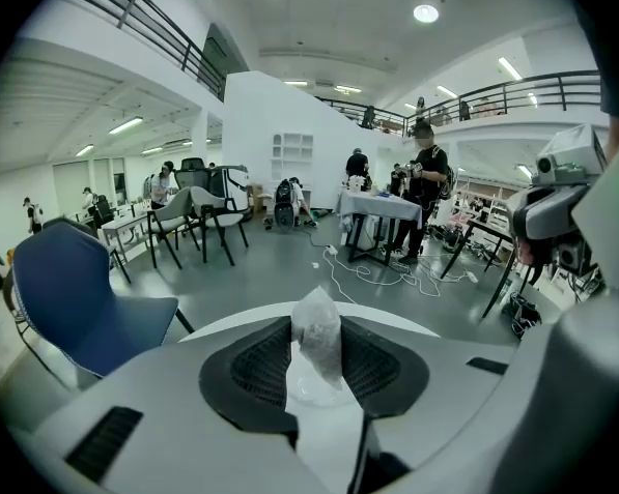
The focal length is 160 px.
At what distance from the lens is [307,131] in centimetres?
342.9

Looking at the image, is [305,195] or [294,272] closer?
[294,272]

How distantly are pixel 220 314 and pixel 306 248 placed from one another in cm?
142.9

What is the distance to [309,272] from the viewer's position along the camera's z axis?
1703mm

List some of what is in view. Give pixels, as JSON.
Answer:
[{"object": "transparent cup", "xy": [299, 384]}, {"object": "small clear plastic packet", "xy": [318, 329]}]

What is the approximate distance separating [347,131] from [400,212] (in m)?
3.524

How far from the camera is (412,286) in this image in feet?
4.864

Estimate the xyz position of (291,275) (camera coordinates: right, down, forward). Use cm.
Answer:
(-18.7, 30.8, 163.3)

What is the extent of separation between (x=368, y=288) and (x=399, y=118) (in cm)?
716.2

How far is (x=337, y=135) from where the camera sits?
3550 millimetres

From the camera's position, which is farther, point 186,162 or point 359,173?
point 359,173

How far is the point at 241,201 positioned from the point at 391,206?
288.5 cm

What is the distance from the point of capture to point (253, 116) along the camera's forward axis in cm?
316.8

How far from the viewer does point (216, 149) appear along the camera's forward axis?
17.948ft

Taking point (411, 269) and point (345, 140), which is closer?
point (411, 269)

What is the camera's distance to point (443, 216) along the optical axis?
387.6 centimetres

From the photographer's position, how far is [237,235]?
98.78 inches

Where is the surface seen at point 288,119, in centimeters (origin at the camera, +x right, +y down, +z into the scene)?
(-55.1, -325.1, 327.2)
